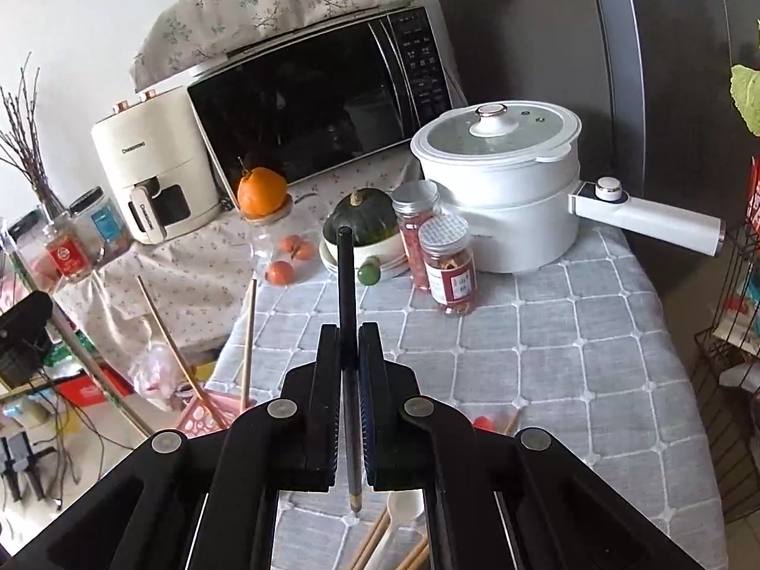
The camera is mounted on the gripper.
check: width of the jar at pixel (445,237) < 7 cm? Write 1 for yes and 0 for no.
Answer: 1
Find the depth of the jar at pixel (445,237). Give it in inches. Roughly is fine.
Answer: Maybe 16 in.
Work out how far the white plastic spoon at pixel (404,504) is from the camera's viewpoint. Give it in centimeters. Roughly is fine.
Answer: About 27 cm.
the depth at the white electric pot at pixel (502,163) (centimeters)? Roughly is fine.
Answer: Approximately 37 cm.
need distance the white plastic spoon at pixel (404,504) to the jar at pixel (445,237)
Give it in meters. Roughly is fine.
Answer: I'd say 0.27 m.
